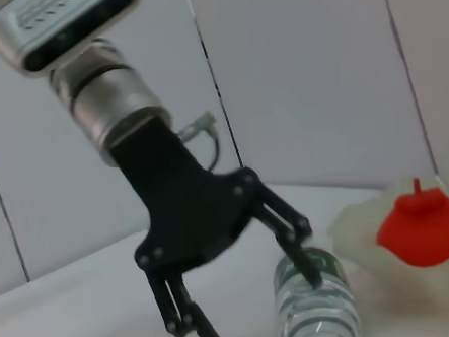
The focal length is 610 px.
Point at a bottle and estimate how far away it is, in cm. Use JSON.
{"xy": [318, 321], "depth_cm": 41.4}
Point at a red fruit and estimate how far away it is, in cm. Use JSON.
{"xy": [427, 227], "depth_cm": 50.0}
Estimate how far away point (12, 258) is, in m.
0.918
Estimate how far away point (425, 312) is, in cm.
47.0
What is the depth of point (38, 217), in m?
0.935
